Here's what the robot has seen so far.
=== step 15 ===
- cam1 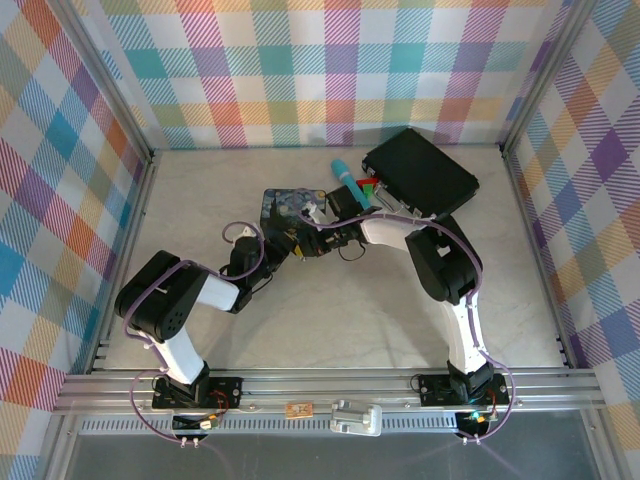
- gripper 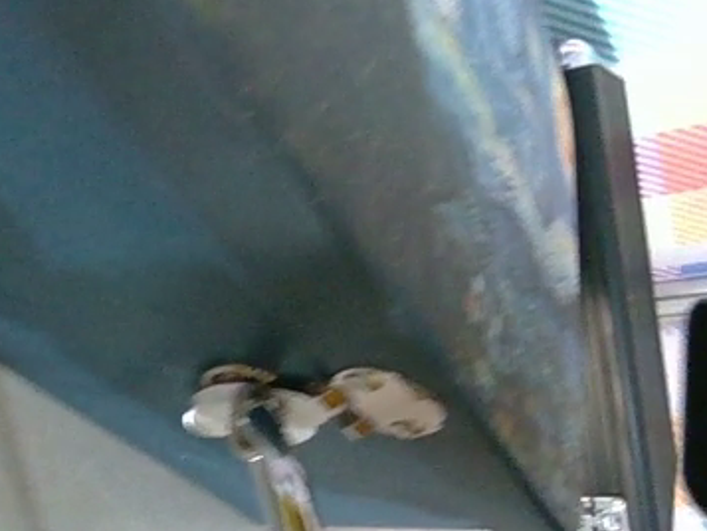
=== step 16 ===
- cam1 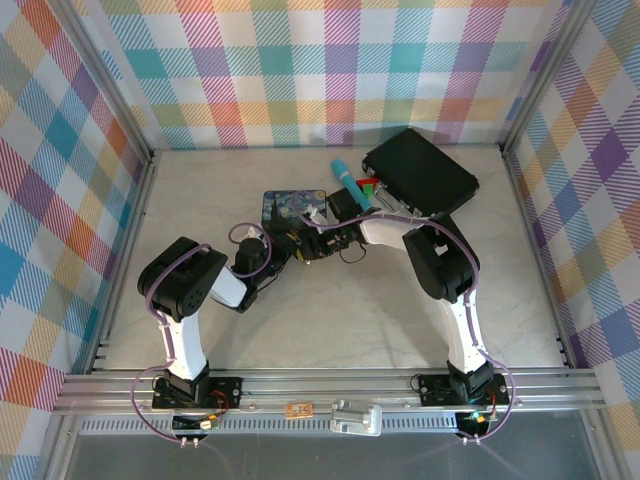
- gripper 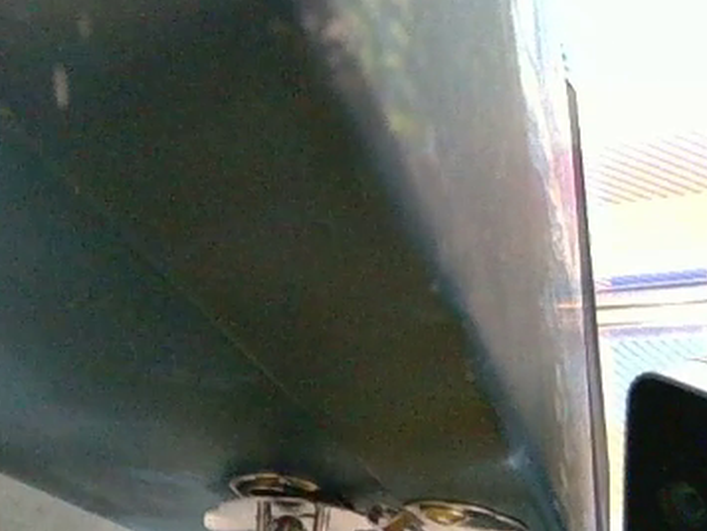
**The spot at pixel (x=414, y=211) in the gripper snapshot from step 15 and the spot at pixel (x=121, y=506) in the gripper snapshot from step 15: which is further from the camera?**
spot at pixel (x=121, y=506) in the gripper snapshot from step 15

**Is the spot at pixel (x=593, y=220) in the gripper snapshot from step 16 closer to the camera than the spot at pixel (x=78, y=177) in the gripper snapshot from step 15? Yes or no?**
no

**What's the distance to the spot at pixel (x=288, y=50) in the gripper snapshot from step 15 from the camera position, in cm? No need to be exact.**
7

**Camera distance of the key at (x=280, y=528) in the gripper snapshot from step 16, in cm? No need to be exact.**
9

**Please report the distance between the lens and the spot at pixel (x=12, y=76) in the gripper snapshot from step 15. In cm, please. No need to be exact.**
7

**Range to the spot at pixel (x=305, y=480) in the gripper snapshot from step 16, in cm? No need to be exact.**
9

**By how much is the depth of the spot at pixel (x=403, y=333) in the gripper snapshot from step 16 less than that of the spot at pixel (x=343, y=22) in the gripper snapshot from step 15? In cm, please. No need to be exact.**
3

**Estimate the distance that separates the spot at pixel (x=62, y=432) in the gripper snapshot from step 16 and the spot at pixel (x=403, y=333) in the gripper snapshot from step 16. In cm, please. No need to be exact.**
5

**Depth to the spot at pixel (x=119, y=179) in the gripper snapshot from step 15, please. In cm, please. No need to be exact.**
8

